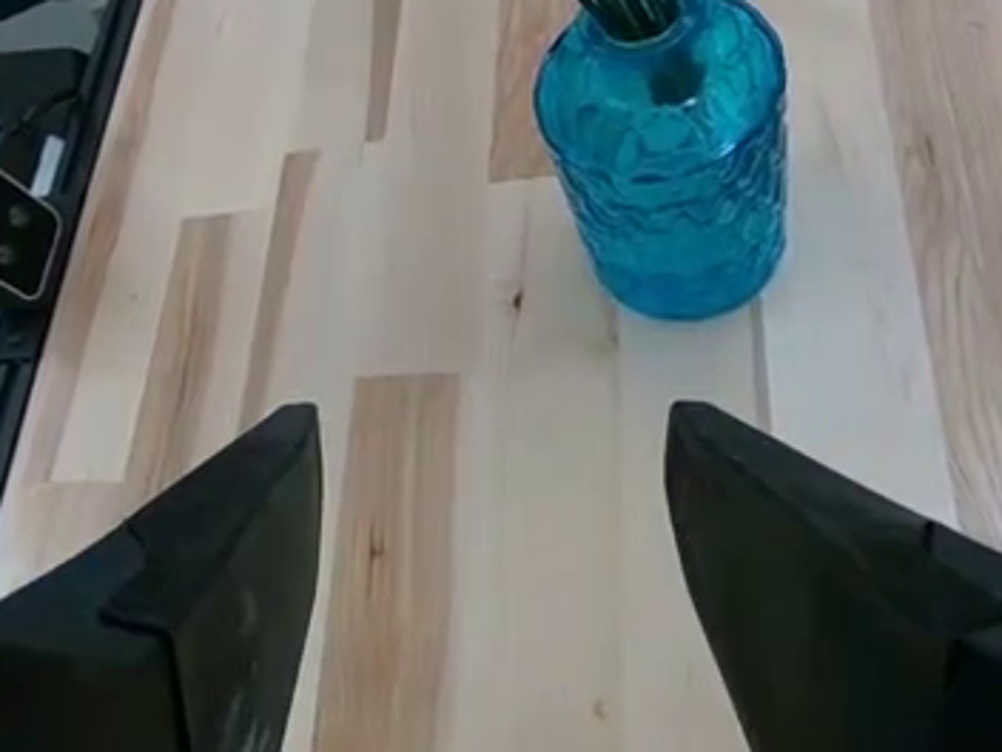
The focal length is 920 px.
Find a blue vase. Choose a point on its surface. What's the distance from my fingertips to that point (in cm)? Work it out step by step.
Where the fingertips would meet: at (499, 447), depth ≈ 10.9 cm
Blue vase: at (658, 109), depth ≈ 21.9 cm
Ahead = object depth - fingertip depth = 21.9 - 10.9 = 11.0 cm
Right of the fingertips ≈ 4.9 cm
Down from the fingertips ≈ -6.2 cm
Straight-line distance = sqrt(ahead^2 + right^2 + down^2) = sqrt(11.0^2 + 4.9^2 + (-6.2)^2) = 13.5 cm
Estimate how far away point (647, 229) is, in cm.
24.4
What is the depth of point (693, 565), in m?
0.096
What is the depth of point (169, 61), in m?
0.441
